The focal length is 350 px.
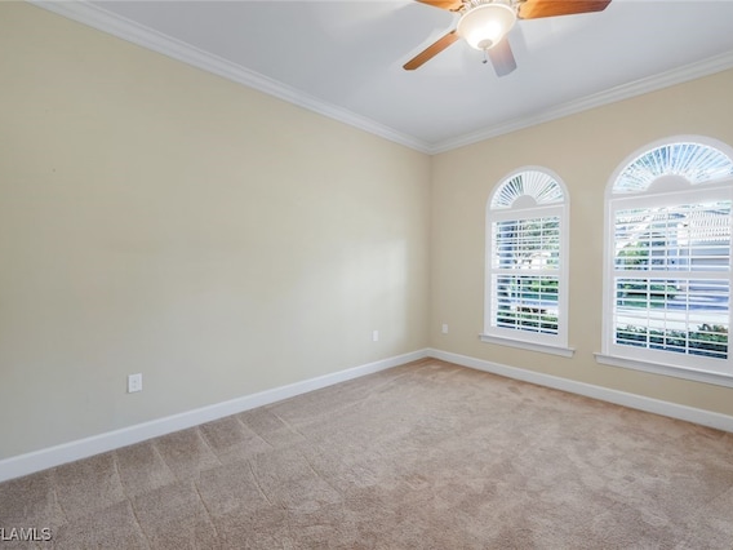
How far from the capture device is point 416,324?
4651 millimetres

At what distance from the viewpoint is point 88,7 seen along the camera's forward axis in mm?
2274

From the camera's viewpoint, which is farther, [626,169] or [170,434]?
[626,169]

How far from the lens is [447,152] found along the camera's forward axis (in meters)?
4.60

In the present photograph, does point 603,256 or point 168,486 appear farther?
point 603,256

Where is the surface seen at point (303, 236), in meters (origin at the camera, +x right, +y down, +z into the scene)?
(-0.61, -0.37, 3.45)

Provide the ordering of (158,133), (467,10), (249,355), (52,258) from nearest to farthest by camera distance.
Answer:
1. (467,10)
2. (52,258)
3. (158,133)
4. (249,355)

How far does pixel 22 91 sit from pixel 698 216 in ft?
15.8

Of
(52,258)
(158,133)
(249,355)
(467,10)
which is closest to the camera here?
(467,10)

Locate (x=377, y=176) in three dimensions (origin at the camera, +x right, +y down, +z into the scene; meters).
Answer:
(0.14, -1.17, 4.15)

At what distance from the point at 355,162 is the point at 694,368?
364 cm

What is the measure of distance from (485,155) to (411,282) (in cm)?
180

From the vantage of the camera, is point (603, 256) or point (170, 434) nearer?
point (170, 434)

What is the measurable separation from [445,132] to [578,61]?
1679 millimetres

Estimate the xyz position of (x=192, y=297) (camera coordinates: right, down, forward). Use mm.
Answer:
(-1346, 176, 2762)

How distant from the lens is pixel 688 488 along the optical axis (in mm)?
1967

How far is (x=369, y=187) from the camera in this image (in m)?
4.07

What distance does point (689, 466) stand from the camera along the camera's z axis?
7.15 feet

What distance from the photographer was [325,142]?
3616mm

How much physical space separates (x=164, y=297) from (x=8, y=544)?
57.4 inches

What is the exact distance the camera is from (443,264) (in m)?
4.66

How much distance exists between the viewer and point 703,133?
9.01 feet

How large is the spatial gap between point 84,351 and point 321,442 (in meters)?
1.68
